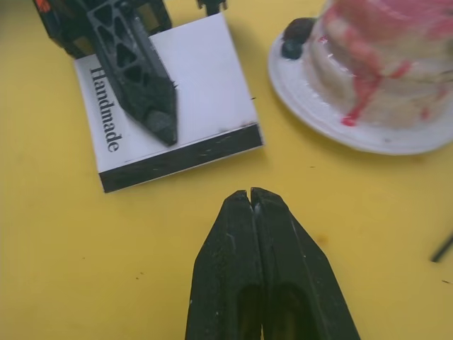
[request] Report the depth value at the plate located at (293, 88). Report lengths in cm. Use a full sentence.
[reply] Measured from the camera, the plate located at (293, 88) is 16.0 cm away.
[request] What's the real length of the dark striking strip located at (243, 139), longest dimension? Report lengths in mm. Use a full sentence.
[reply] The longest visible dimension of the dark striking strip located at (243, 139) is 79 mm.
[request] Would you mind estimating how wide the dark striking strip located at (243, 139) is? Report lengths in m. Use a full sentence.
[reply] Edge to edge, the dark striking strip located at (243, 139) spans 0.010 m.
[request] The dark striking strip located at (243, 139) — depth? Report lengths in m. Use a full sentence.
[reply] In this image, the depth of the dark striking strip located at (243, 139) is roughly 0.137 m.
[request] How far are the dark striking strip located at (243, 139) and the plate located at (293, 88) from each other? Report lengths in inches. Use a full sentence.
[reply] The vector from the dark striking strip located at (243, 139) to the plate located at (293, 88) has a length of 2.0 in.
